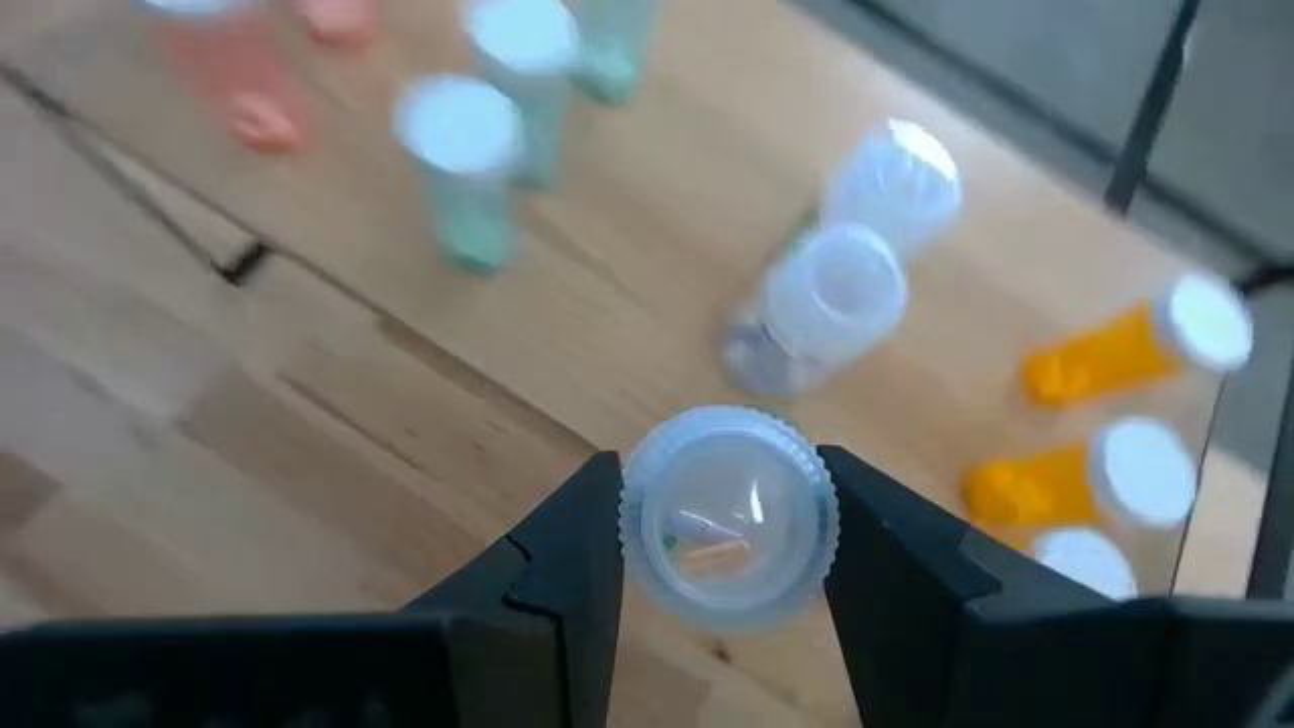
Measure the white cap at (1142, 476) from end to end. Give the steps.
Actual size ≈ 2.8 cm
Opposite edges: (1142, 417), (1142, 526)
Apparent size = 526 - 417 = 109 px
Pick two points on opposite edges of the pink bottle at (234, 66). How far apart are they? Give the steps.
Actual size ≈ 2.7 cm
Opposite edges: (197, 86), (272, 47)
Apparent size = √((272 - 197)² + (86 - 47)²) = 85 px
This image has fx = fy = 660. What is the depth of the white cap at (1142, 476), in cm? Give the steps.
Depth = focal length · actual size / apparent size = 660 · 2.8 / 109 = 17.0 cm
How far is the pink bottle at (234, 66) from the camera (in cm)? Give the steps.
Depth = focal length · actual size / apparent size = 660 · 2.7 / 85 = 21.0 cm
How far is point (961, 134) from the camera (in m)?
0.263
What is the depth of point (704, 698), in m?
0.320
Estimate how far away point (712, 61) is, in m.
0.250
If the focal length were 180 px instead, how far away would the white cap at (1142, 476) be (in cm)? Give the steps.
Depth = focal length · actual size / apparent size = 180 · 2.8 / 109 = 4.6 cm
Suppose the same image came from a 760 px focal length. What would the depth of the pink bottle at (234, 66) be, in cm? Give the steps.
Depth = focal length · actual size / apparent size = 760 · 2.7 / 85 = 24.1 cm
